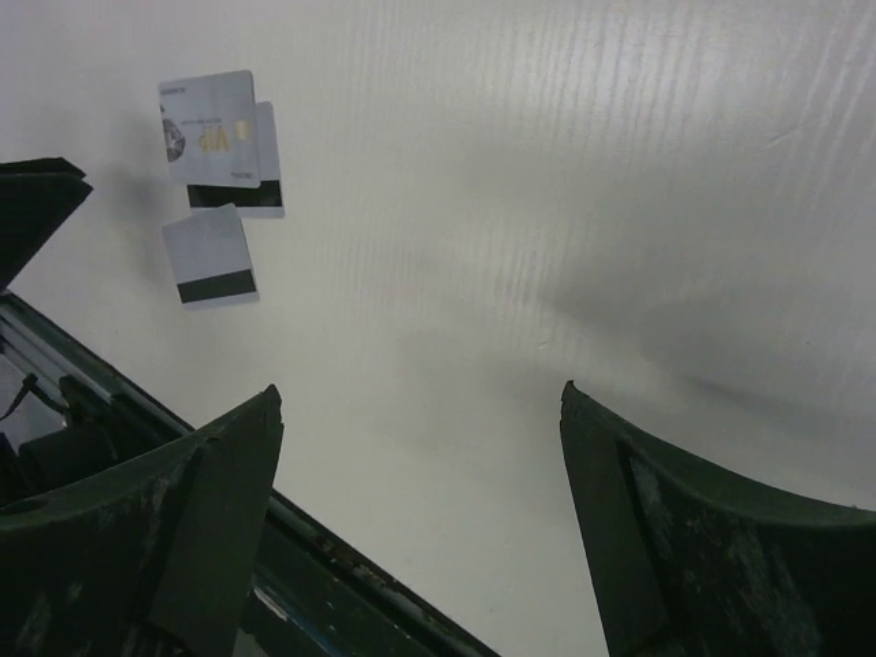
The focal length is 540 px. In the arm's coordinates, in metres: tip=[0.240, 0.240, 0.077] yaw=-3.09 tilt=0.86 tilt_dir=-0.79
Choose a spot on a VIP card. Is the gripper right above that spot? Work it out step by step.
VIP card: pixel (208, 112)
Going straight down, the gripper lands at: (528, 348)
Error right in the picture ≈ -0.184 m
Error up in the picture ≈ 0.096 m
Picture right, in the arm's axes = (cos(yaw), sin(yaw)) = (cos(-3.09), sin(-3.09)) = (-0.999, -0.052)
Picture up, in the arm's axes = (-sin(yaw), cos(yaw)) = (0.052, -0.999)
Move = error right × picture right + error up × picture up = -0.184 × (-0.999, -0.052) + 0.096 × (0.052, -0.999) = (0.189, -0.086) m
New position = tip + move = (0.240, 0.240) + (0.189, -0.086) = (0.429, 0.154) m
Distance to move = √(0.189² + (-0.086)²) = 0.208 m
Lined up (within 0.02 m)? 0.208 ≥ 0.02, so no
